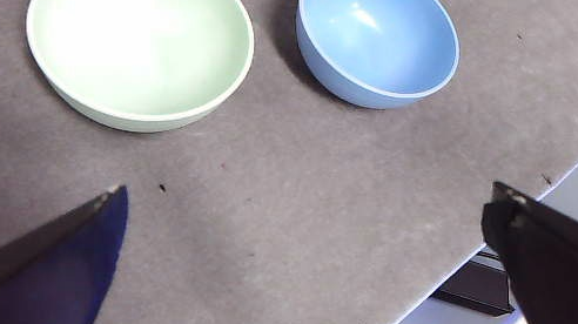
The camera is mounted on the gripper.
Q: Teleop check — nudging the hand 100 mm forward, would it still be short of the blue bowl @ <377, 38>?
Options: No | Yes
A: Yes
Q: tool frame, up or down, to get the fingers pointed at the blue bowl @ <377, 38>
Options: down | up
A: down
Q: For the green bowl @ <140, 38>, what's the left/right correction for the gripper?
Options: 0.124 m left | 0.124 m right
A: 0.124 m left
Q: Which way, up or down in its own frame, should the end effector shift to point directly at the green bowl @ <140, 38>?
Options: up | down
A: down
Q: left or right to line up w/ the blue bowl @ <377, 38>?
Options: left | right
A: right
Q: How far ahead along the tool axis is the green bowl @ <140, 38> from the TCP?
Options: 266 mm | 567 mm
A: 266 mm
